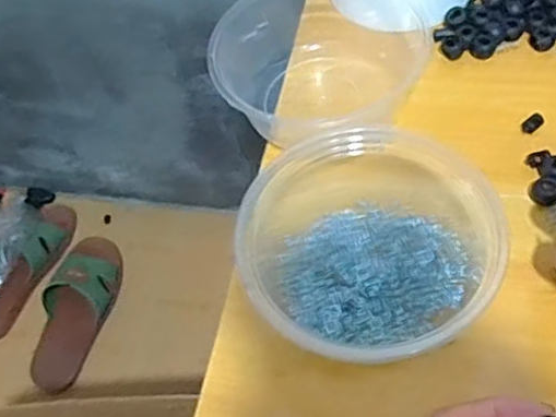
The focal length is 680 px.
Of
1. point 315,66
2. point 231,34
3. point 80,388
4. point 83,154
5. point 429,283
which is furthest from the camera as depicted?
point 83,154

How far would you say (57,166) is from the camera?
1.03 metres

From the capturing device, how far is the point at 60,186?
1107mm

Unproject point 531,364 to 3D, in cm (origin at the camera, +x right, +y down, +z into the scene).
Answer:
(13.8, 8.5, 36.1)

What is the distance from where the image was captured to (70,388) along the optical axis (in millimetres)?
897

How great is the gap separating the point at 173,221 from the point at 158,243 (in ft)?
0.15

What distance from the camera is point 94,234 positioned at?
3.422 feet

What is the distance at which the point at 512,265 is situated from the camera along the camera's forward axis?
1.293 ft

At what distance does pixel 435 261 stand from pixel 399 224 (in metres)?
0.03

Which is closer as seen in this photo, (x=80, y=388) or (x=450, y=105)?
(x=450, y=105)

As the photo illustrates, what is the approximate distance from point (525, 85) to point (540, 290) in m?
0.17

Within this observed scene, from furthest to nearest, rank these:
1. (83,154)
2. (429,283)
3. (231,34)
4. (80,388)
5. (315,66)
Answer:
(83,154) > (80,388) > (315,66) > (231,34) > (429,283)

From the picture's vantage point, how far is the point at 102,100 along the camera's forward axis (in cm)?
89.7

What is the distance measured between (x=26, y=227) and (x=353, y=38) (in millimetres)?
662

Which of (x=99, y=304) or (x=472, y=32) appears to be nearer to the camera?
(x=472, y=32)

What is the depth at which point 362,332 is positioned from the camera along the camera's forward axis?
1.176ft

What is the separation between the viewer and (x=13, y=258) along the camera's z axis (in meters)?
0.96

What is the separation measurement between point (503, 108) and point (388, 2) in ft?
0.38

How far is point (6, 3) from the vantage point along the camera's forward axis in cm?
78.2

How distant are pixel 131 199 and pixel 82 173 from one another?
0.278 ft

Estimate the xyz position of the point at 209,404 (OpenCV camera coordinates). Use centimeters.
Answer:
(-3.7, 10.6, 36.7)

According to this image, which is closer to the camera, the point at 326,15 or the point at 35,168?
the point at 326,15

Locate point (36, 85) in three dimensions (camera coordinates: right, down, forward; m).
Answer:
(-0.315, -0.161, 0.902)
